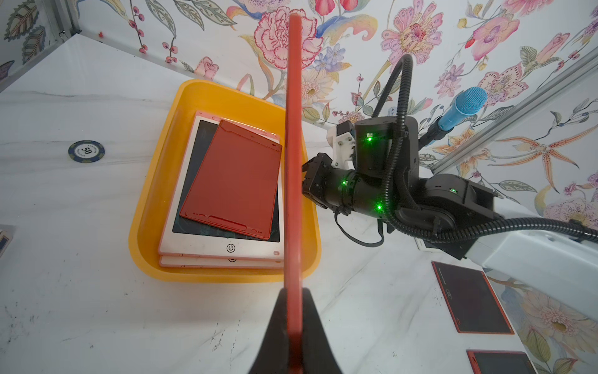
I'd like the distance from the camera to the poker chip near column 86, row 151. Roughly 31.5 cm.
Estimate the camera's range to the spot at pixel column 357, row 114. Around 66.9 cm.
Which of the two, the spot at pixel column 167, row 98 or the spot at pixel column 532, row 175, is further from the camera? The farther one is the spot at pixel column 532, row 175.
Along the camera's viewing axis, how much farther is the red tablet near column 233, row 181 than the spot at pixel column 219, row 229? Around 5.1 cm, I think.
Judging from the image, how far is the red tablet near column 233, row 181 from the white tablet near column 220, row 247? Approximately 11.1 cm.
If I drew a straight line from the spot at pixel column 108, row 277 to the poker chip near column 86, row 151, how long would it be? Somewhere around 18.8 cm.
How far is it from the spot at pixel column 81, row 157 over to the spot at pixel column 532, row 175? Around 108.0 cm.
